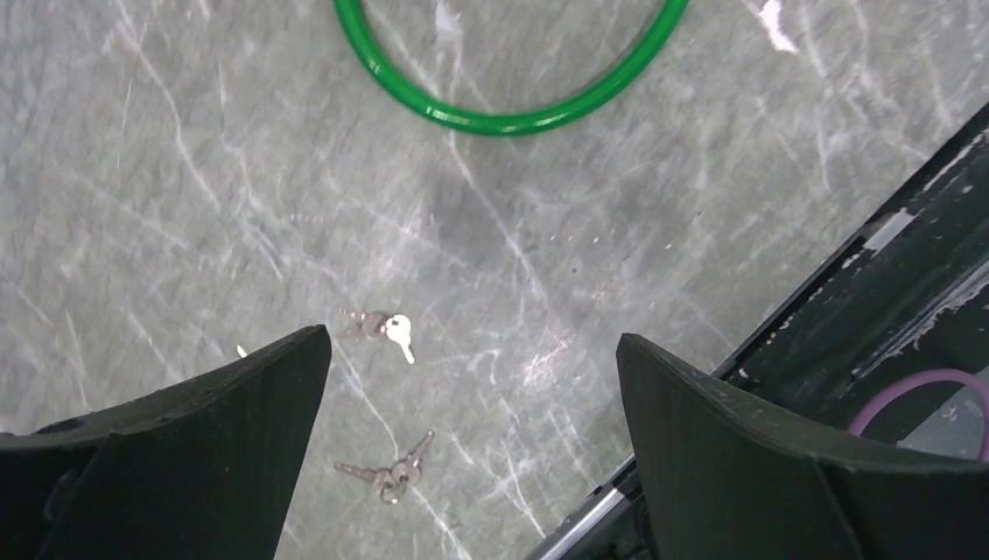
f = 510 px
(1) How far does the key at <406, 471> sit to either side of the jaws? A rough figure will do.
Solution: It comes to 5 centimeters to the left.
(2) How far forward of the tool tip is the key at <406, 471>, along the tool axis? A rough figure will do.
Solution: It's 3 centimeters.
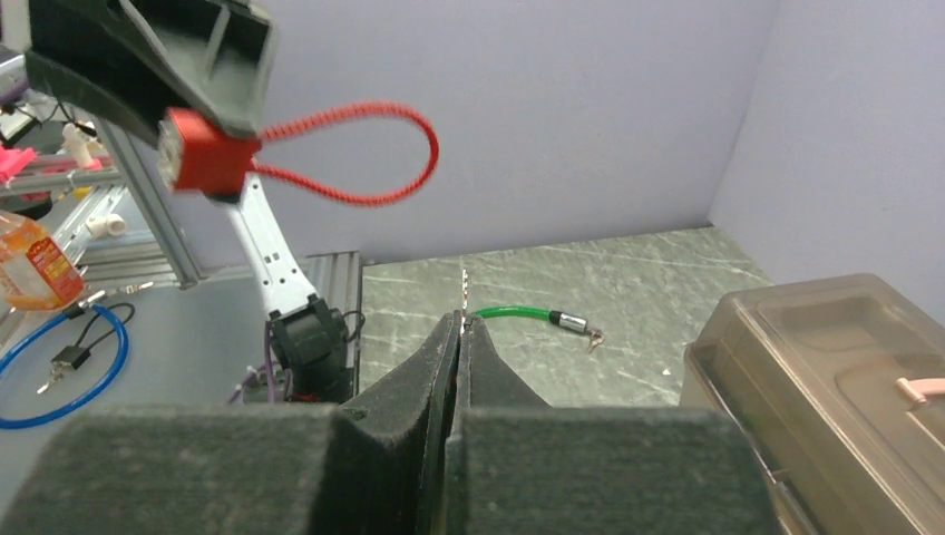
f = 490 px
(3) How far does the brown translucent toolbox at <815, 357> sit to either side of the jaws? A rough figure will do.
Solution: It comes to 31 centimeters to the right.
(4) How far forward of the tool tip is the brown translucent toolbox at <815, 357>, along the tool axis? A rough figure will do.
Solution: It's 14 centimeters.
